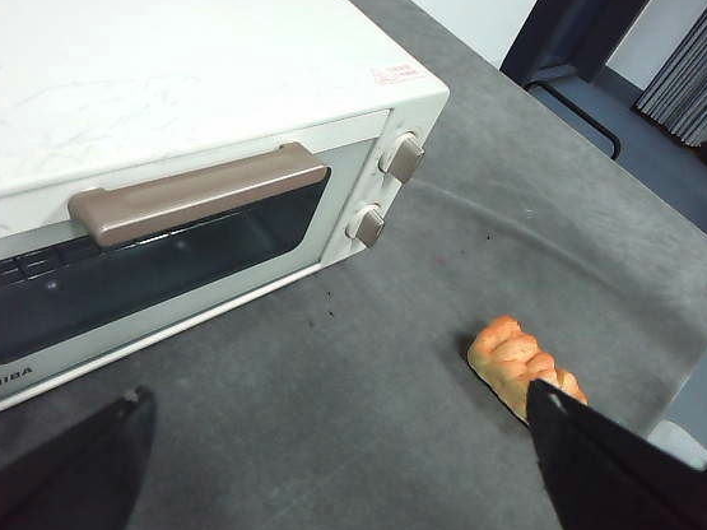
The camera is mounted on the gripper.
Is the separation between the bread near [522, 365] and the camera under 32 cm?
No
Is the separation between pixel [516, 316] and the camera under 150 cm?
Yes
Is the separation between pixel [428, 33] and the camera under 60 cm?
No
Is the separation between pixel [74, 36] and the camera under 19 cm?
No
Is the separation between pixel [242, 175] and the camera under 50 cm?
Yes
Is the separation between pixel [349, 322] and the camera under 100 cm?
Yes
